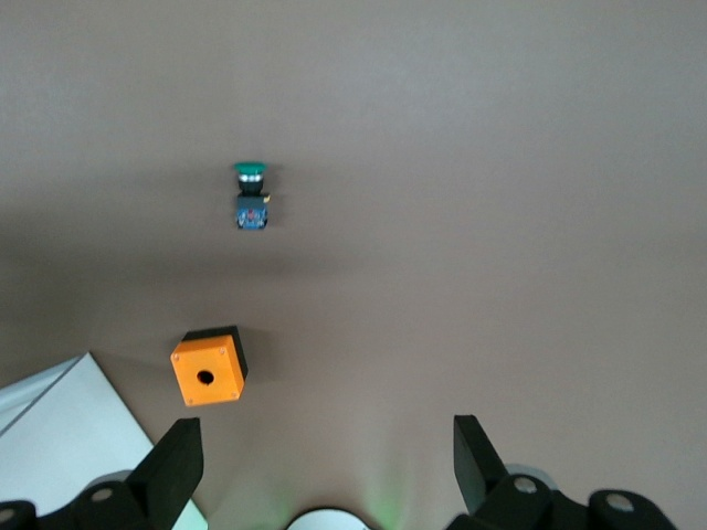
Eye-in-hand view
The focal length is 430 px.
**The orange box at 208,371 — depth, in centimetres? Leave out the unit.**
56.2

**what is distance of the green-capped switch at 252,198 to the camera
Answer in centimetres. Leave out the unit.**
51.4

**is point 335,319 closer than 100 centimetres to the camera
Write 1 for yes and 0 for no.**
1

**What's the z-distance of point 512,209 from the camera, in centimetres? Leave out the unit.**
55.4

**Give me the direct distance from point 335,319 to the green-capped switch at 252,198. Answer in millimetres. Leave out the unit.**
200

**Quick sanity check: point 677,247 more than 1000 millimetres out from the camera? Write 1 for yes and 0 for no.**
0

